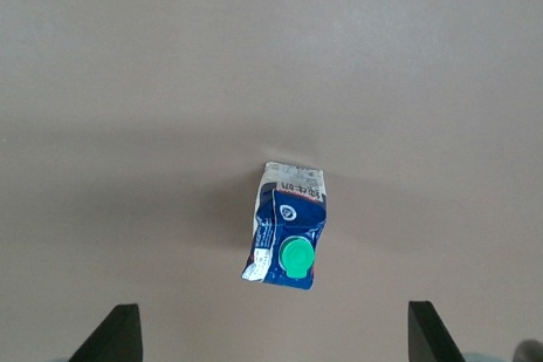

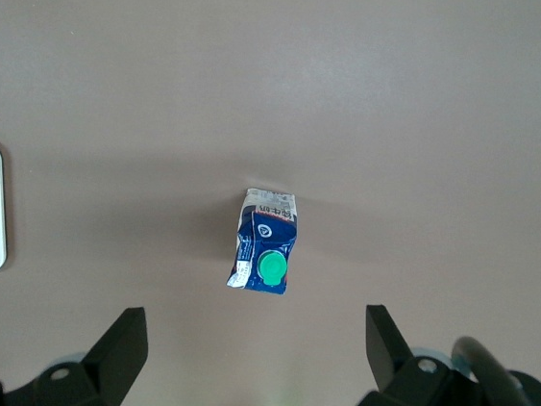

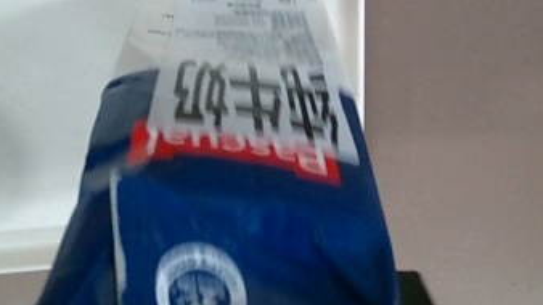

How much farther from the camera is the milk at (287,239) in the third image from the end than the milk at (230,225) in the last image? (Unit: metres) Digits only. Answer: 0.301
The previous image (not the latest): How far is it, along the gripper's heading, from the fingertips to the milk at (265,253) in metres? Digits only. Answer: 0.244
